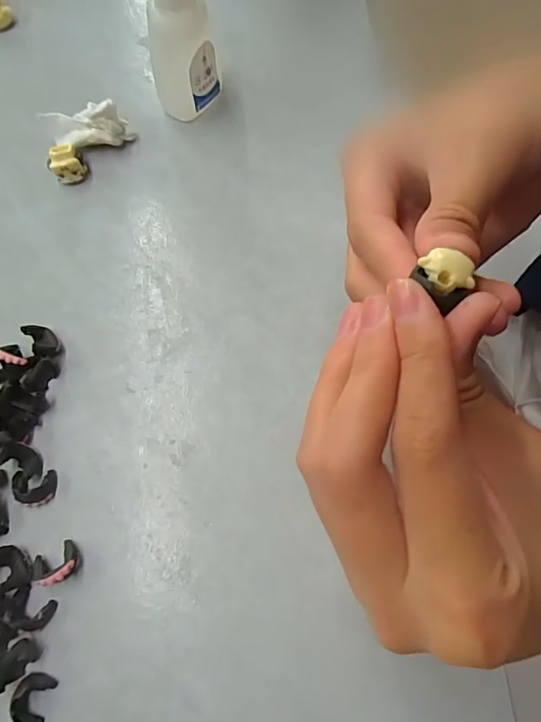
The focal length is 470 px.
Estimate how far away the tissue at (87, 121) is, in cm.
22.7
